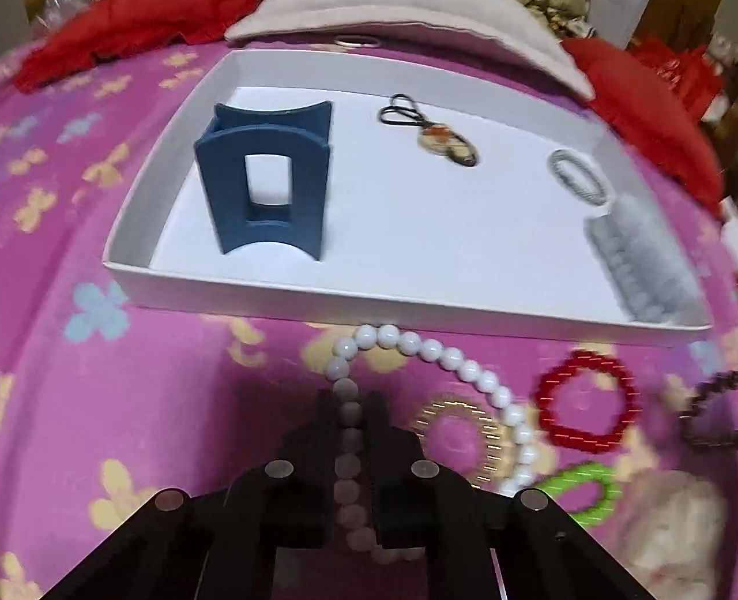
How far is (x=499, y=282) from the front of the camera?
0.574 feet

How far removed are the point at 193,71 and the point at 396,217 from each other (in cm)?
24.8

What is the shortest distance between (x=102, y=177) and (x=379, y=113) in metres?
0.19

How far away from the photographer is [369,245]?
6.72 inches

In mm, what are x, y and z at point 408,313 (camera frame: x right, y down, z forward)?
(15, 5, 135)

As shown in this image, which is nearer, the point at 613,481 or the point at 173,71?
the point at 613,481

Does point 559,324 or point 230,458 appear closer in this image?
point 230,458

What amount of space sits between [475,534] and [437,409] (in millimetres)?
81

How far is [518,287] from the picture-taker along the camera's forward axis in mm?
176

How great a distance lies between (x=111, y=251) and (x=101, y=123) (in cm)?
19.1

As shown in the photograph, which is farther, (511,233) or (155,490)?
(511,233)

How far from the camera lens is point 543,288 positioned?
0.589 feet

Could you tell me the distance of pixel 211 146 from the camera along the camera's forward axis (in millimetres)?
105

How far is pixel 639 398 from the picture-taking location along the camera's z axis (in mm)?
158

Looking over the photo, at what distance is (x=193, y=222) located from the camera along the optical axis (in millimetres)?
161

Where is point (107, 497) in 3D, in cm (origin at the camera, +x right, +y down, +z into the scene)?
(-10.0, 7.5, 9.3)

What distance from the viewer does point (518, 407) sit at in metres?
0.14
